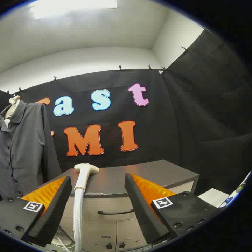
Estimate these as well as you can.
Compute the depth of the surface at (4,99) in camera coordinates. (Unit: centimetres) The picture puts the surface at (4,99) at a depth of 83.3 centimetres.
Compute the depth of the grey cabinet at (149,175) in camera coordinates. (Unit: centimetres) The picture puts the grey cabinet at (149,175) at a depth of 43.2 centimetres.
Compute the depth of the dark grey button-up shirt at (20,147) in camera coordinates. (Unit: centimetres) The picture puts the dark grey button-up shirt at (20,147) at a depth of 34.1 centimetres.
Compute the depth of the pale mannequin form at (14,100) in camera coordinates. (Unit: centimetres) The picture puts the pale mannequin form at (14,100) at a depth of 41.5 centimetres.
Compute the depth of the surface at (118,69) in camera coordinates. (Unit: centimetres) The picture puts the surface at (118,69) at a depth of 130.1 centimetres.
